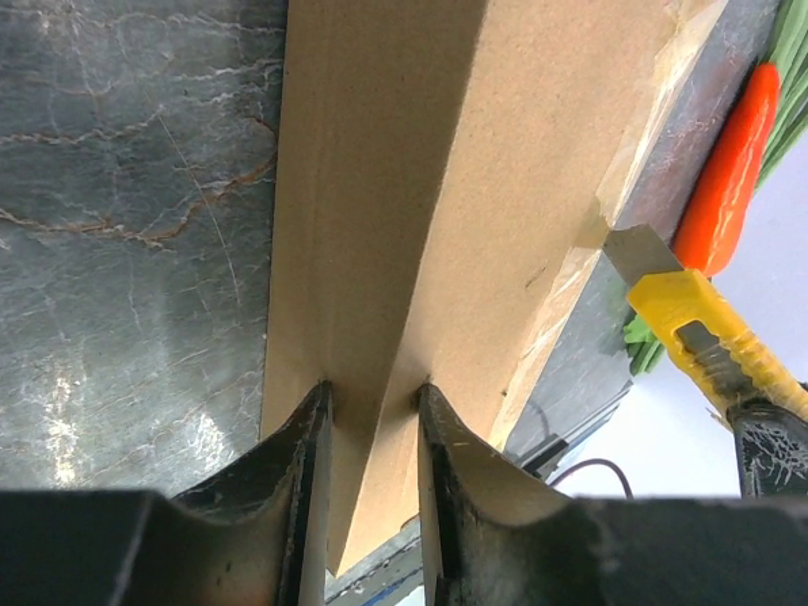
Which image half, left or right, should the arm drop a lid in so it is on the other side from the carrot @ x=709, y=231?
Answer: left
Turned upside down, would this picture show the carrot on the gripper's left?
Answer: yes
